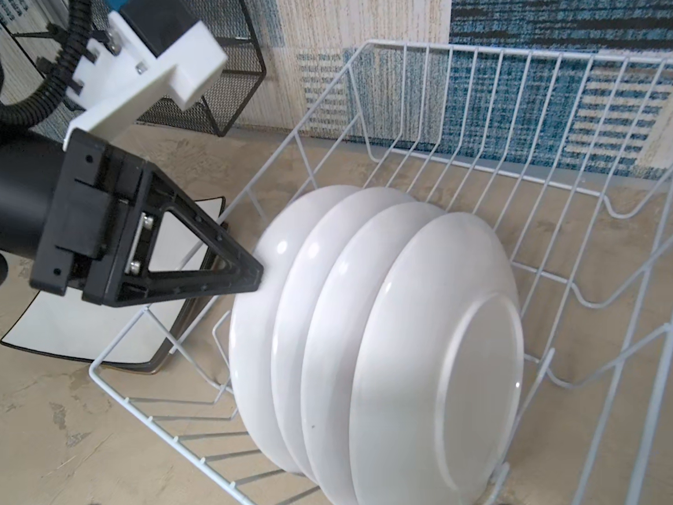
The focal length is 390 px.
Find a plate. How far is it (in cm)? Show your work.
Location: (361, 267)
Opposite edges: (319, 484), (392, 206)
Size in the image = √((392 - 319)² + (484 - 206)²) = 287 px
Real size ≈ 15.0 cm
Depth = focal length · real size / size in the image = 390 · 15.0 / 287 = 20.4 cm
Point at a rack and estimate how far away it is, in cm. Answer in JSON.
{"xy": [515, 137], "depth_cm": 46.3}
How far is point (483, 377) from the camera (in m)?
0.228
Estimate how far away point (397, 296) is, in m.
0.193
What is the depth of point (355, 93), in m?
0.514
